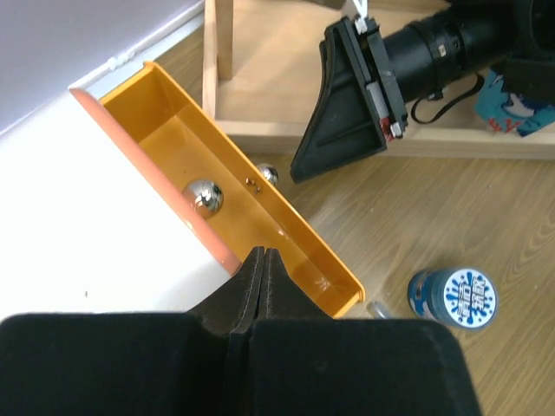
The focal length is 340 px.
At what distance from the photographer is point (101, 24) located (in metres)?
0.38

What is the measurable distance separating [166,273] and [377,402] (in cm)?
12.6

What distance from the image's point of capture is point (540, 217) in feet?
1.49

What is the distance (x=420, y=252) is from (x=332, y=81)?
260 mm

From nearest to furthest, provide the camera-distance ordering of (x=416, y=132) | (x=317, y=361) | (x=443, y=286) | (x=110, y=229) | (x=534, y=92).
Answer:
(x=317, y=361) → (x=110, y=229) → (x=534, y=92) → (x=443, y=286) → (x=416, y=132)

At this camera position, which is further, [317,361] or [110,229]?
[110,229]

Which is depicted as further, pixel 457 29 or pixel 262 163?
pixel 262 163

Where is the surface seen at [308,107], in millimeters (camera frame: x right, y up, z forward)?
(37, 134, 436)

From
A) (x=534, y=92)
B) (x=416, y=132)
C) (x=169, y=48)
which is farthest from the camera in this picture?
(x=169, y=48)

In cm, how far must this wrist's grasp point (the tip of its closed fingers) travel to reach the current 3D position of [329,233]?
27.0

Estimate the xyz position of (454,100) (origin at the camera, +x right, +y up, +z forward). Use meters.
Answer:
(0.221, 0.141, 0.424)

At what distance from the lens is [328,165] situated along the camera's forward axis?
0.939ft

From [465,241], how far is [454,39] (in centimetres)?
27.1

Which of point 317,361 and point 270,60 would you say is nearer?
point 317,361

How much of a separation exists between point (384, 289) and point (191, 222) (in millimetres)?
317

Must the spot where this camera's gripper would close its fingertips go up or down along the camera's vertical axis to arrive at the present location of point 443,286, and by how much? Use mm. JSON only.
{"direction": "down", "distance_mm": 57}

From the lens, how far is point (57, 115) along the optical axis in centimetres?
15.1

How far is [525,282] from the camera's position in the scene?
433 mm

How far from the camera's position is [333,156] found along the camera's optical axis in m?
0.28

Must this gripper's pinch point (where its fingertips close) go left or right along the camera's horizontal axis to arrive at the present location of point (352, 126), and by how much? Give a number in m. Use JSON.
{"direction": "right", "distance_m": 0.065}

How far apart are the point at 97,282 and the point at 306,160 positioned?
191 mm

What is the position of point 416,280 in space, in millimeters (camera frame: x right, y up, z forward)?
(161, -80, 399)

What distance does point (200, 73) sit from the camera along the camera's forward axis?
431 millimetres

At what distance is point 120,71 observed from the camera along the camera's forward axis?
0.43 metres

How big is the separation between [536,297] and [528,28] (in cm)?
35.4

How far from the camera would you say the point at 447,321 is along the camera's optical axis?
34.6 cm

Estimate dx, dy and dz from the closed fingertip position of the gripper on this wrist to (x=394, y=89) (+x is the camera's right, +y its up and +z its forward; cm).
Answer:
(9.1, 10.9, 10.1)
